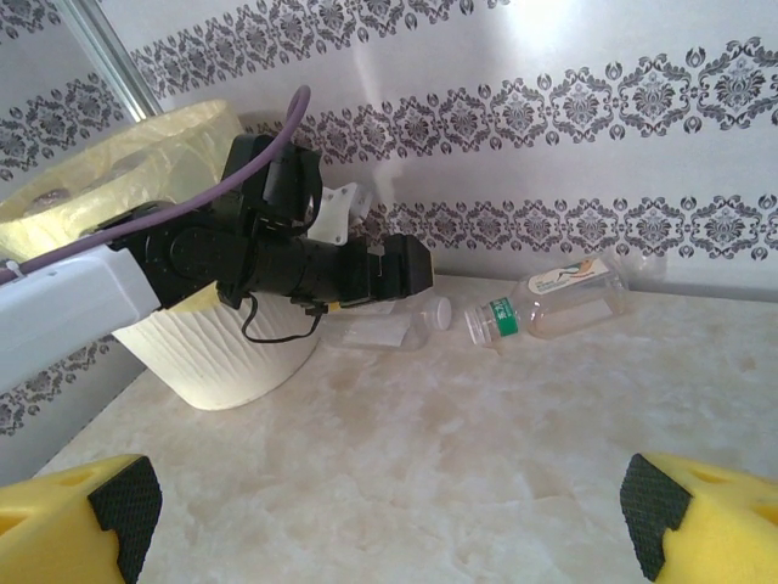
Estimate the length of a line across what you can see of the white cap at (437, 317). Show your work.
True size ~ 3.7 cm
Edges: (437, 297), (437, 330)
Apparent size = 330 - 297 = 33 px
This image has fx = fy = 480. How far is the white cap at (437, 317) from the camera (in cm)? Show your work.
Depth = focal length * true size / apparent size = 480 * 3.7 / 33 = 53.8 cm
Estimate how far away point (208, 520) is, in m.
0.472
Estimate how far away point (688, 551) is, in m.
0.075
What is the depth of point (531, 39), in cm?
42.3
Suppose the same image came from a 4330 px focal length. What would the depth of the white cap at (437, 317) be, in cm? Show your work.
Depth = focal length * true size / apparent size = 4330 * 3.7 / 33 = 485.5 cm
